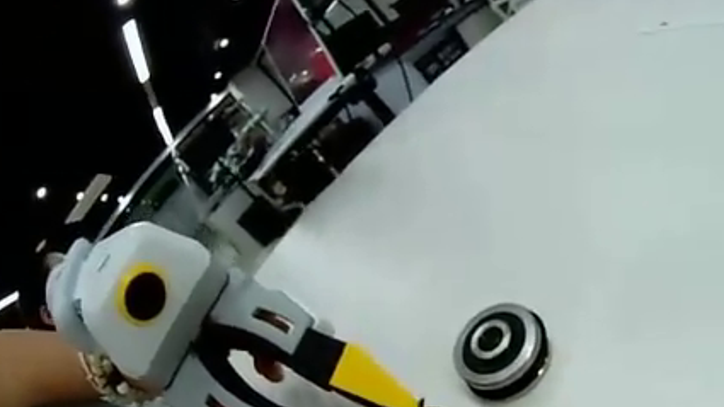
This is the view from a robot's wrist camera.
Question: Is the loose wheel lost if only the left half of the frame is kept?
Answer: yes

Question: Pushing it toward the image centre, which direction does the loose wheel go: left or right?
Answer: left

